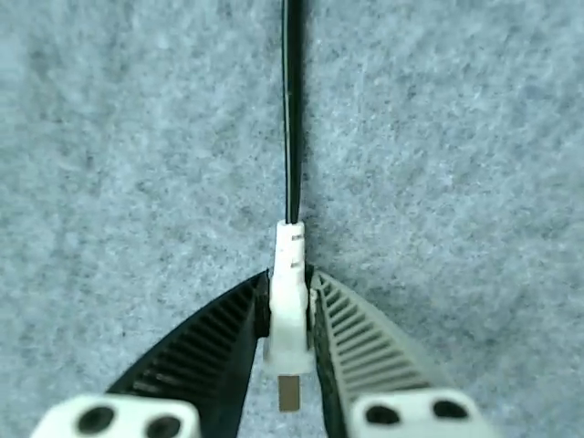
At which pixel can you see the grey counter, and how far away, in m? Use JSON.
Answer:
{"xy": [110, 137], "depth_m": 0.109}

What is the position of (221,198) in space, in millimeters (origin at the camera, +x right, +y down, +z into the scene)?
(-20, -6, 115)

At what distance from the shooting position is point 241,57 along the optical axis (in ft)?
0.327

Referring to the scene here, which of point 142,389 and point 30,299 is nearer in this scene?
point 142,389

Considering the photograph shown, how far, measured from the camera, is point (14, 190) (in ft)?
0.384

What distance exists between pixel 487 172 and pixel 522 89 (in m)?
0.021

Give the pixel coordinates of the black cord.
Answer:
(292,109)

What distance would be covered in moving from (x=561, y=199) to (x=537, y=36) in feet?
0.141

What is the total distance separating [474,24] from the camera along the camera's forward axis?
95mm

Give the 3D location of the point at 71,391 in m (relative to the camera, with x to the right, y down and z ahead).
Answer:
(-0.079, 0.062, 0.148)

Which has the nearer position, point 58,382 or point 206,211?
point 206,211

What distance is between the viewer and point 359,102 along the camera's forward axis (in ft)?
0.337

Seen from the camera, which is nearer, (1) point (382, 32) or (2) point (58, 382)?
(1) point (382, 32)

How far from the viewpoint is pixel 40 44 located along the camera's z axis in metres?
0.101

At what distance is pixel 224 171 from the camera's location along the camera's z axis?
11.1 centimetres

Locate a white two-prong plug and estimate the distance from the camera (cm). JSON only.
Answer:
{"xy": [290, 265], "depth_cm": 11.5}

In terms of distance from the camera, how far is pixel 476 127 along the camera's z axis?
104mm

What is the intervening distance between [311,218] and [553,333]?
8.4 cm

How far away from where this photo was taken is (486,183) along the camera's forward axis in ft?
0.360

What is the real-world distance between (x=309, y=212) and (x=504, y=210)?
0.053 m
